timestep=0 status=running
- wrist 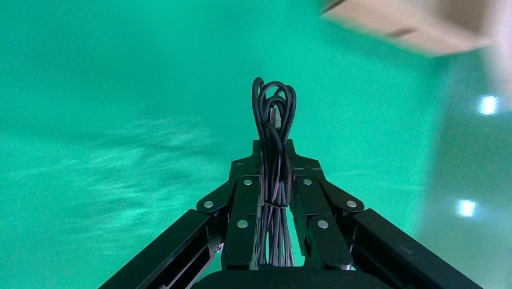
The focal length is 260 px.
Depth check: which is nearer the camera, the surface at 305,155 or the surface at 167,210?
The surface at 167,210
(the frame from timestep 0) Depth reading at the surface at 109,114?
Approximately 0.222 m
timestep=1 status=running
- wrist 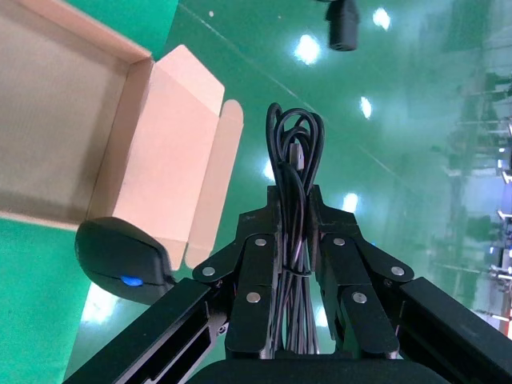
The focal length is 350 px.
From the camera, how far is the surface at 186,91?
Approximately 0.504 m
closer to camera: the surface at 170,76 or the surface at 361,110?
The surface at 170,76
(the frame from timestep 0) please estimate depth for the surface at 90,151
Approximately 0.220 m
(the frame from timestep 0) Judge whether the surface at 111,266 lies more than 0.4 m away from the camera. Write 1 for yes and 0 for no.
0
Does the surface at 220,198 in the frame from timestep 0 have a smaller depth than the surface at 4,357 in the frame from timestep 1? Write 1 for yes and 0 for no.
1
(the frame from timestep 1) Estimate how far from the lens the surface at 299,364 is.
Approximately 0.065 m
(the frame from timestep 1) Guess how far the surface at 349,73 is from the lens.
Approximately 1.818 m
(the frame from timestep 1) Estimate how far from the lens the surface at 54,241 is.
Approximately 0.417 m
